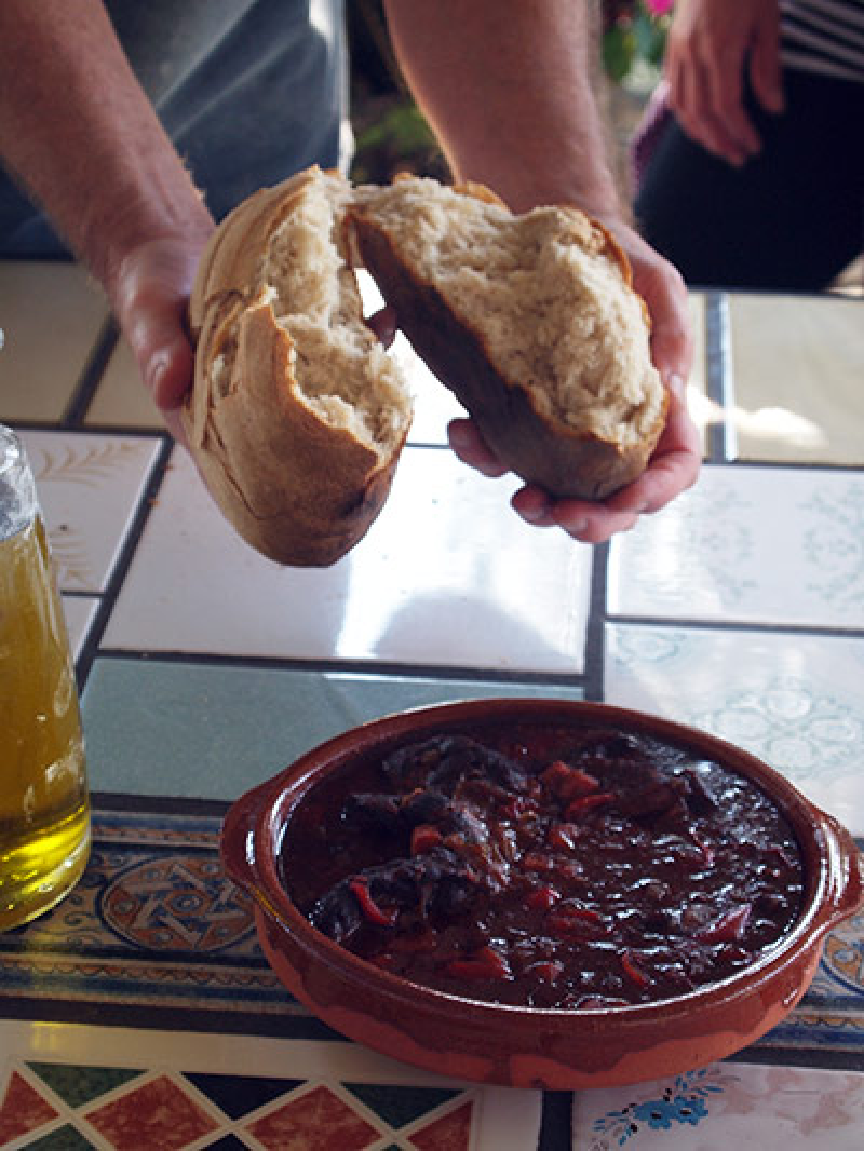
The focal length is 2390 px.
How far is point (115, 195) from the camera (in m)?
1.179
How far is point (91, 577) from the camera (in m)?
1.186
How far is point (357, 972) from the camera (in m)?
0.856
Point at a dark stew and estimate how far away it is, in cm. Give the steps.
Pixel: (545, 867)
Opposite edges: (286, 854), (800, 879)
Size in the image = √((800 − 286)² + (879 − 854)²) = 515 px
Real size ≈ 19.5 cm
Distance from the camera = focal length × real size / size in the image = 2390 × 19.5 / 515 = 90.5 cm
